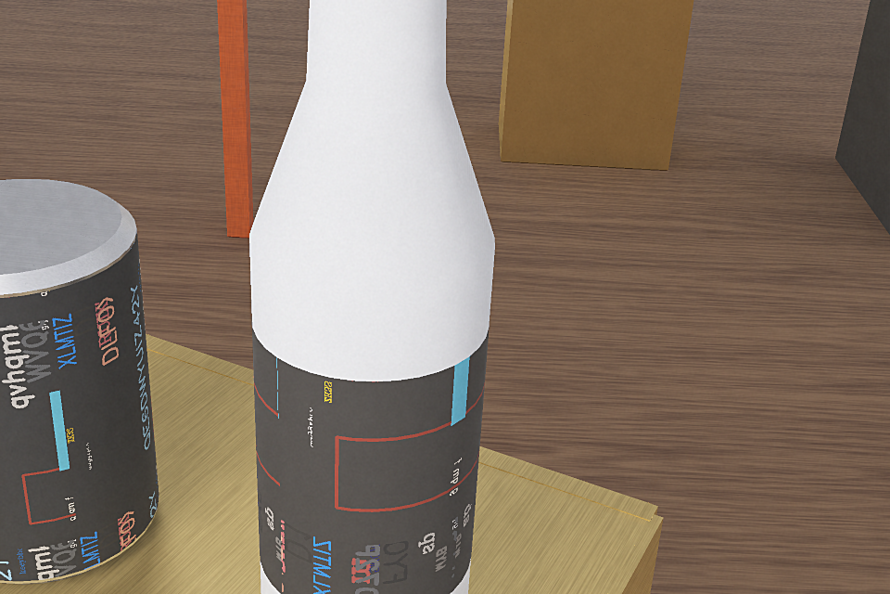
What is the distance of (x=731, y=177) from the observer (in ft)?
9.608

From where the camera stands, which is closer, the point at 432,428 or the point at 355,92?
the point at 355,92

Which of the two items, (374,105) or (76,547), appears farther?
(76,547)

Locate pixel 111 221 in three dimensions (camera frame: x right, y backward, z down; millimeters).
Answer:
(-100, -355, -23)

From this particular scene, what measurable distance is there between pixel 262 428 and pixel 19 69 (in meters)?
3.355

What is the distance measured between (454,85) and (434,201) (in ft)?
10.569

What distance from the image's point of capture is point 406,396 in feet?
0.919

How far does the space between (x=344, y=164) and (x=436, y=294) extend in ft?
0.118

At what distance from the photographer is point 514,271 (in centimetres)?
243.1

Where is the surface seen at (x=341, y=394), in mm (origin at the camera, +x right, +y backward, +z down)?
(-24, -278, 23)

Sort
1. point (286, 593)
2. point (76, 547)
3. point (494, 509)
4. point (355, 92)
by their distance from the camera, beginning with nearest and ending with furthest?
point (355, 92), point (286, 593), point (76, 547), point (494, 509)

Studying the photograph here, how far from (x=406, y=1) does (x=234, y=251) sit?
7.337 feet

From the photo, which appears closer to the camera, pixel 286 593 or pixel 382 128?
pixel 382 128

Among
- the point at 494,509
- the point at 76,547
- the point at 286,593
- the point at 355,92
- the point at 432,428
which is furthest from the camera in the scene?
the point at 494,509

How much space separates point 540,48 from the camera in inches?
110.22

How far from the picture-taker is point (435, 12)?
0.257 m

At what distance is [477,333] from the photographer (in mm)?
289

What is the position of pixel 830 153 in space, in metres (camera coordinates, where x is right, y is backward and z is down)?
(1.007, -3.106, -0.375)

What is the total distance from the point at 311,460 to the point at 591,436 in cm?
167.5

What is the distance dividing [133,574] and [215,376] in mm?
118

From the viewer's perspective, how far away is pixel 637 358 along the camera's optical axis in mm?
2154

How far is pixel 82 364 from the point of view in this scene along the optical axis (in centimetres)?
34.3

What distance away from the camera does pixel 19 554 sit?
363mm
